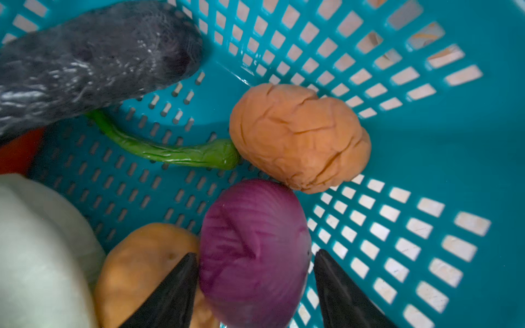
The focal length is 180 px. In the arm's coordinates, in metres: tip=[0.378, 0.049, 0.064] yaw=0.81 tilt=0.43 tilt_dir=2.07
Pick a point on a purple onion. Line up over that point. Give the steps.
Purple onion: at (253, 249)
Going straight down, the gripper lands at: (252, 260)
Error right in the picture: about -0.002 m
Error up in the picture: about 0.013 m
Picture right, in the arm's axes = (cos(yaw), sin(yaw)) = (cos(0.81), sin(0.81)) = (0.689, 0.724)
Picture up, in the arm's axes = (-sin(yaw), cos(yaw)) = (-0.724, 0.689)
Move = error right * picture right + error up * picture up = -0.002 * (0.689, 0.724) + 0.013 * (-0.724, 0.689) = (-0.011, 0.008) m
New position = tip + move = (0.378, 0.049) + (-0.011, 0.008) = (0.367, 0.057) m
Length of the move = sqrt((-0.011)^2 + 0.008^2) = 0.014 m
Lined up already (within 0.02 m)? 0.014 < 0.02, so yes
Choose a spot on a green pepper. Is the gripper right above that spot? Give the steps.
Green pepper: at (170, 153)
Going straight down, the gripper lands at: (252, 260)
Error right in the picture: about -0.049 m
Error up in the picture: about 0.050 m
Picture right, in the arm's axes = (cos(yaw), sin(yaw)) = (cos(0.81), sin(0.81)) = (0.689, 0.724)
Picture up, in the arm's axes = (-sin(yaw), cos(yaw)) = (-0.724, 0.689)
Move = error right * picture right + error up * picture up = -0.049 * (0.689, 0.724) + 0.050 * (-0.724, 0.689) = (-0.070, -0.001) m
New position = tip + move = (0.378, 0.049) + (-0.070, -0.001) = (0.308, 0.048) m
Length of the move = sqrt((-0.070)^2 + (-0.001)^2) = 0.070 m
Lined up (within 0.02 m)? 0.070 >= 0.02, so no
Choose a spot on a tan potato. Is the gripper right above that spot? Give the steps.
Tan potato: at (298, 136)
Going straight down, the gripper lands at: (252, 260)
Error right in the picture: about 0.021 m
Error up in the picture: about 0.059 m
Picture right, in the arm's axes = (cos(yaw), sin(yaw)) = (cos(0.81), sin(0.81)) = (0.689, 0.724)
Picture up, in the arm's axes = (-sin(yaw), cos(yaw)) = (-0.724, 0.689)
Move = error right * picture right + error up * picture up = 0.021 * (0.689, 0.724) + 0.059 * (-0.724, 0.689) = (-0.028, 0.056) m
New position = tip + move = (0.378, 0.049) + (-0.028, 0.056) = (0.350, 0.105) m
Length of the move = sqrt((-0.028)^2 + 0.056^2) = 0.063 m
Lined up (within 0.02 m)? 0.063 >= 0.02, so no
